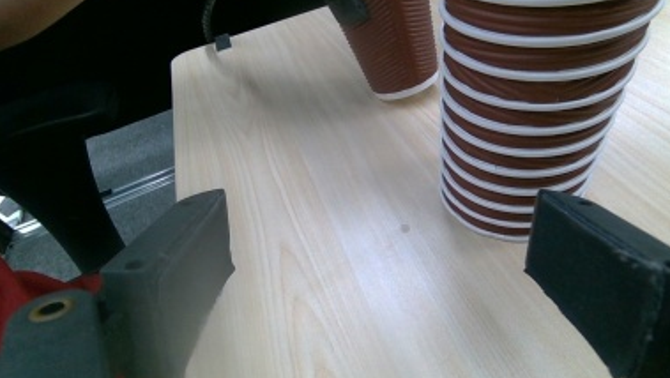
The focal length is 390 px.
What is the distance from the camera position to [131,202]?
1.324 m

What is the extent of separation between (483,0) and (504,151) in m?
0.071

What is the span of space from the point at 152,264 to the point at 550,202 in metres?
0.085

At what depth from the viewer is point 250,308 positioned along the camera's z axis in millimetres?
233

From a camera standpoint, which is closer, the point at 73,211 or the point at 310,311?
the point at 310,311

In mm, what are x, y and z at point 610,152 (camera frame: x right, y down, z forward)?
(194, -26, 263)

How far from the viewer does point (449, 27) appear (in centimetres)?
17.3

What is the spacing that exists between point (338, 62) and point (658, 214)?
0.314 m

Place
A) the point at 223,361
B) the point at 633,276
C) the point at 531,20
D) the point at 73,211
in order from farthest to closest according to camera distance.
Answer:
the point at 73,211, the point at 223,361, the point at 531,20, the point at 633,276

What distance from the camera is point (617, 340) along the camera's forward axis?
0.071m

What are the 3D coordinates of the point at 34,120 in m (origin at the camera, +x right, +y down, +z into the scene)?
(-0.292, -0.066, 0.377)

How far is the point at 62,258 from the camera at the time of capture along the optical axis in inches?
48.61

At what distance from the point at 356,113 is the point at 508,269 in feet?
0.629

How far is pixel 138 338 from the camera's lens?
6.6 centimetres

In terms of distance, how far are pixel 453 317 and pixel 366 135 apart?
0.170 meters

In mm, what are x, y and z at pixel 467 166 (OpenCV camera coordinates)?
(73, -12, 209)

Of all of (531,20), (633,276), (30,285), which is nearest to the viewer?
(633,276)

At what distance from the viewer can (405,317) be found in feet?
0.692

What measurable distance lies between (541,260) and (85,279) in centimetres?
41.1

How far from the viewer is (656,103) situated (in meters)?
0.287

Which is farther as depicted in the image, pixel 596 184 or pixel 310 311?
pixel 596 184

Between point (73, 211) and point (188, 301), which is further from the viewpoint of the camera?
point (73, 211)

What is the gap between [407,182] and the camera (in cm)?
27.9
